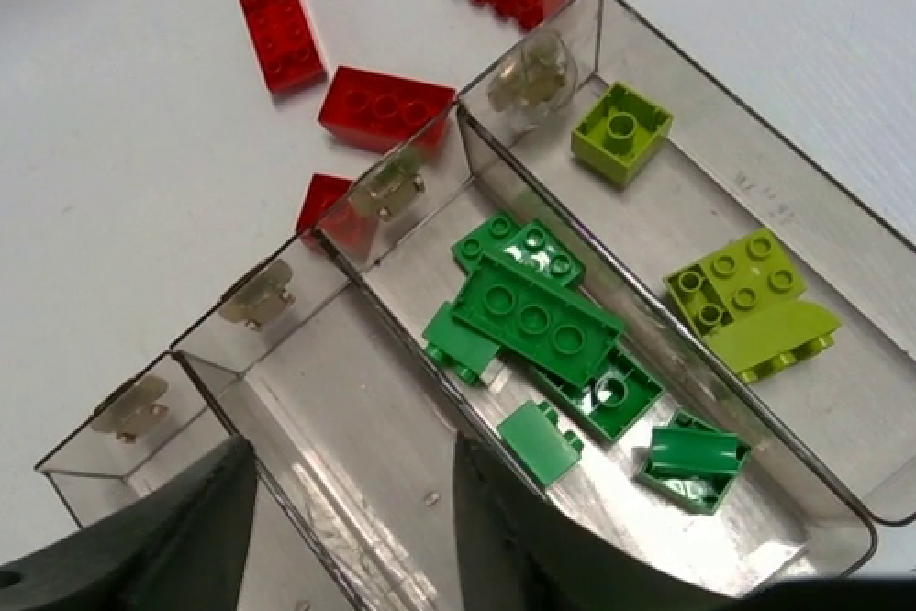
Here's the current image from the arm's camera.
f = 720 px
After a 180-degree roll of the camera about its lens axis, is the red lego near (x=283, y=43) pictured to the right or left of the small green lego near (x=623, y=133)? Return JSON.
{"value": "right"}
If the arm must grab whichever item is horizontally nearer the left edge of the image, which does it take, the small green lego near (x=623, y=133) or the red lego near (x=283, y=43)? Return JSON.
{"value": "the red lego"}
